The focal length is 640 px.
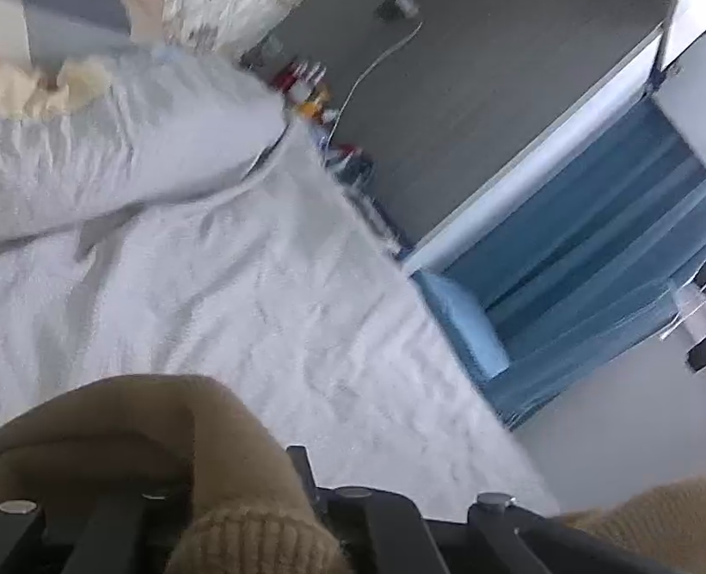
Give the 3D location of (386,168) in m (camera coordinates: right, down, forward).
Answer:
(0.096, -0.324, 1.738)

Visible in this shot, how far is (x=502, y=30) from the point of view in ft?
5.189

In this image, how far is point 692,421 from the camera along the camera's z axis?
2.306 meters

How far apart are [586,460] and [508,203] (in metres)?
1.118

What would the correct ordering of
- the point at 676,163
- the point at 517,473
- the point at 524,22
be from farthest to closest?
the point at 676,163 → the point at 524,22 → the point at 517,473

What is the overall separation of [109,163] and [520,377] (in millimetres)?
1467

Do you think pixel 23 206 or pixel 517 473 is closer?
pixel 23 206

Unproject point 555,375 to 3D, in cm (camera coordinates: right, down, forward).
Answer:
(59.4, 25.0, 179.4)

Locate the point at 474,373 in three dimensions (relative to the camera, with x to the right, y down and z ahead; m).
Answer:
(0.340, 0.237, 1.752)

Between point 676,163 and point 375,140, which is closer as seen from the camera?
point 375,140

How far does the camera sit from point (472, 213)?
182.7 cm

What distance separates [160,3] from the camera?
863 mm

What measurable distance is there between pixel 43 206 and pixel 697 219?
2.402 m

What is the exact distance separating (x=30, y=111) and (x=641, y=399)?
8.148 ft

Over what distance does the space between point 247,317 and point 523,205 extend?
208.1 centimetres

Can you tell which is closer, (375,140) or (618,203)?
(375,140)

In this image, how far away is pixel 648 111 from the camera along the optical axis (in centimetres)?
232.7

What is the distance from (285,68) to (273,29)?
20.4 cm

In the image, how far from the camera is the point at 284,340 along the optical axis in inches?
27.04

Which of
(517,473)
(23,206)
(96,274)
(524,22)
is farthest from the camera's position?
(524,22)

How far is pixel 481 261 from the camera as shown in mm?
2593

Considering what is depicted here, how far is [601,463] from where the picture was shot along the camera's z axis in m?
2.452

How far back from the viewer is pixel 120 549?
77 millimetres
